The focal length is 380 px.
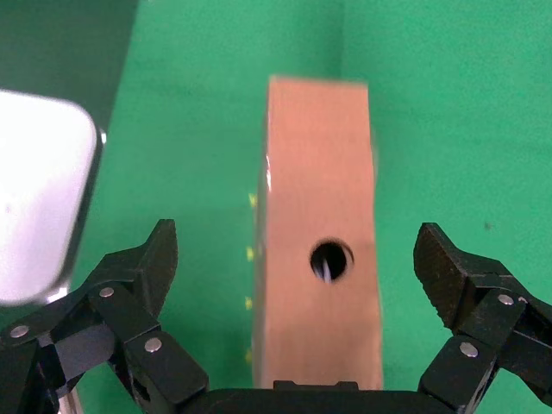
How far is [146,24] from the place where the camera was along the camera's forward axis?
0.484 meters

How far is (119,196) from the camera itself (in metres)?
0.422

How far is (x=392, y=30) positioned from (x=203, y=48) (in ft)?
0.821

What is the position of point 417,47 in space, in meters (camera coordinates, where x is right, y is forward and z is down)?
(0.187, 0.496, -0.210)

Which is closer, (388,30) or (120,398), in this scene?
(120,398)

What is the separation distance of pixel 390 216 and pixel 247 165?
17.5 centimetres

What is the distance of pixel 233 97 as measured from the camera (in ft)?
1.496

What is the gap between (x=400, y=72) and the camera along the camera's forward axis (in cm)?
48.7

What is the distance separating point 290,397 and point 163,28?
51.4cm

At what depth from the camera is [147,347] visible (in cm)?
8.2

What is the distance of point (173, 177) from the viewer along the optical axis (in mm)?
428

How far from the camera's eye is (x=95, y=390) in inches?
14.40

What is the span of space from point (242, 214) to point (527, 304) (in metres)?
0.333

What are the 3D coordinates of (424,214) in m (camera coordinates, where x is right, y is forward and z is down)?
(0.174, 0.439, 0.009)

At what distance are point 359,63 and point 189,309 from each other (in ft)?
1.206

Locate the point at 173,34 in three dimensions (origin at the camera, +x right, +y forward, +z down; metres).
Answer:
(-0.131, 0.481, -0.221)

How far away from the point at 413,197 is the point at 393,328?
5.99 inches

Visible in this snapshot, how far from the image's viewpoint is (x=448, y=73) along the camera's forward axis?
48.6 centimetres

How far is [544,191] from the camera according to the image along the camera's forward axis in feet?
1.460
